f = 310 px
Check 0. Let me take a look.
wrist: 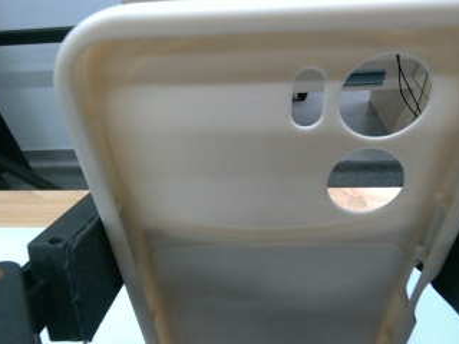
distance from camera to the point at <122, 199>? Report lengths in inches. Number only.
2.9

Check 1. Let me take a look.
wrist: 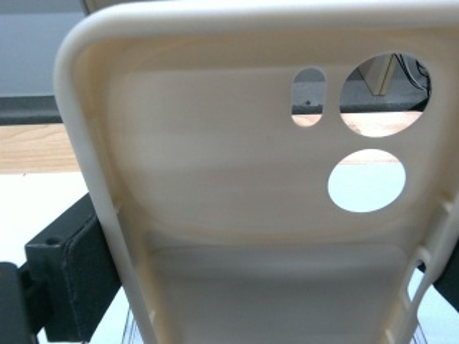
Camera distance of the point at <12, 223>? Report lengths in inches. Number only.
9.2

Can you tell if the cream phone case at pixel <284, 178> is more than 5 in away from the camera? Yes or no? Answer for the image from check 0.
No

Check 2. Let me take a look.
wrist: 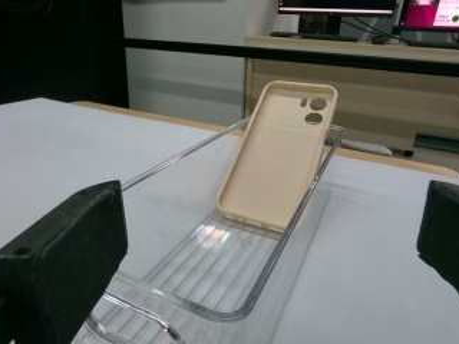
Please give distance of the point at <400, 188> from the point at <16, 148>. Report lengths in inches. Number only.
19.1

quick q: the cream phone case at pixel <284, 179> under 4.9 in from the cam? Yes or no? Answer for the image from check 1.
Yes

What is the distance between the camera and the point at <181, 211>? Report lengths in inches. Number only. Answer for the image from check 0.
3.0

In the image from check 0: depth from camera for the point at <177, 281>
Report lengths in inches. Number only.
3.4

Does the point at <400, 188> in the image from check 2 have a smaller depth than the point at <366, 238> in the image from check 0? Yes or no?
No

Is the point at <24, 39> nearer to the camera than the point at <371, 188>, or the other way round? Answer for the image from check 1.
point at <371, 188>

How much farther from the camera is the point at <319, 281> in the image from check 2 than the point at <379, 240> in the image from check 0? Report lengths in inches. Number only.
5.3

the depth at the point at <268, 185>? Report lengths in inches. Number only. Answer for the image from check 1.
2.7

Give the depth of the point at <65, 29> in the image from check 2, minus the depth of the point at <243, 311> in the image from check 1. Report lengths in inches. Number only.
53.0

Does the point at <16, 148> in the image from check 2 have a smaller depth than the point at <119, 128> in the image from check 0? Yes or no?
No

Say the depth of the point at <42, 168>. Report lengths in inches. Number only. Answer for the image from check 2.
14.4

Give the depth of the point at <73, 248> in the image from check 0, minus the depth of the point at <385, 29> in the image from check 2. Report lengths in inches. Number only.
-61.2

